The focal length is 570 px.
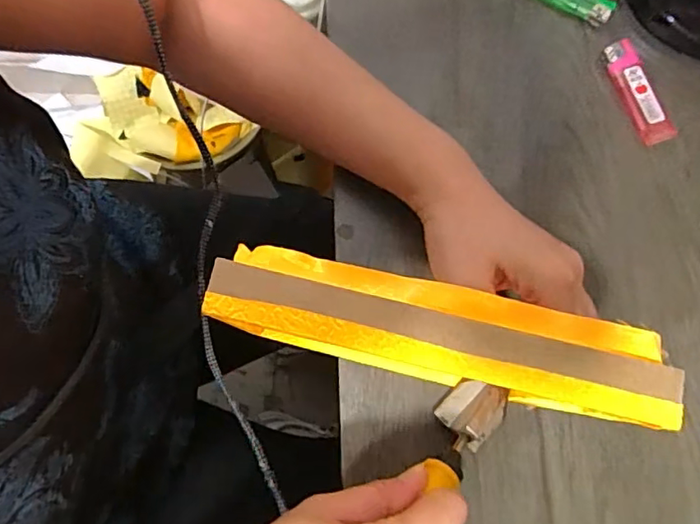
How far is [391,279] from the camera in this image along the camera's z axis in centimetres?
21.3

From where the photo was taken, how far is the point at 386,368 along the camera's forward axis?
0.370 meters

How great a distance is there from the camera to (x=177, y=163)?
84.3 centimetres

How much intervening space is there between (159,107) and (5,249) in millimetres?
663

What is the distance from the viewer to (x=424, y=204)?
0.333 metres

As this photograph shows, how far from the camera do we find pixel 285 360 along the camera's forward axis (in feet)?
3.376

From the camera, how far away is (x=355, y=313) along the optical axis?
0.675 ft

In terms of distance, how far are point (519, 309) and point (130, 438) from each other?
324mm

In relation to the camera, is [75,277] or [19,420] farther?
[75,277]

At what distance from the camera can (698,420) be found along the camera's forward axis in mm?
379

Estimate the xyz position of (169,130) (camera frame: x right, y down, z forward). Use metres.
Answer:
(-0.274, -0.200, 0.836)

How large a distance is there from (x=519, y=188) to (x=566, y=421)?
15.7cm

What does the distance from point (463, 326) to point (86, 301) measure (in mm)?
179

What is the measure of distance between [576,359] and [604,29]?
1.011 ft

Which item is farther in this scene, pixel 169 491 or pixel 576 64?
pixel 169 491

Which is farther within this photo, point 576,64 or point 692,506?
point 576,64

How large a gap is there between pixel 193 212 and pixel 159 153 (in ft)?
1.194

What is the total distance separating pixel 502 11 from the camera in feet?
1.382

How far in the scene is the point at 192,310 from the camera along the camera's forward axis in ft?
1.580

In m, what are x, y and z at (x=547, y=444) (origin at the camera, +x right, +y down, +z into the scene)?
(0.122, 0.114, 0.370)

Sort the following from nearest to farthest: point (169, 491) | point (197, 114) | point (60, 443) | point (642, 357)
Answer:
point (642, 357) → point (60, 443) → point (169, 491) → point (197, 114)

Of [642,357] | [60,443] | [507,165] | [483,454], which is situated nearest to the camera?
[642,357]

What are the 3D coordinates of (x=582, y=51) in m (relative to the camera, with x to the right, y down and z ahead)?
(0.166, -0.152, 0.415)
